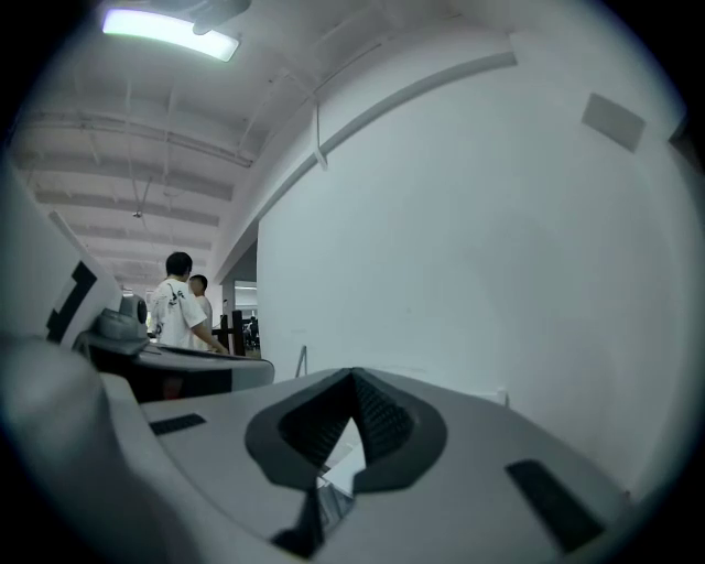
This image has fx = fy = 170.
Operator: What's the distance to the spot at 290,346 from the camera position (meters)?
Robot: 1.012 m
Operator: Based on this photo, what's the distance between the spot at 264,281 and the spot at 420,182 (meters)?
Robot: 1.331 m
Operator: How far does the camera sit from the spot at 259,213 (meters)?
Robot: 1.425 m
Operator: How far is the spot at 290,346 located from the spot at 491,293 (meters)?
Robot: 1.088 m
Operator: Estimate depth: the spot at 264,281. (Unit: meters)
Robot: 1.327 m
Operator: is the spot at 420,182 more distant from the lens than the spot at 358,355
(Y/N)
Robot: N
Operator: please estimate depth for the spot at 251,154
(Unit: meters)
Robot: 1.795 m
Operator: Give me the range from the camera to the spot at 491,293. (Unit: meters)
Robot: 0.392 m
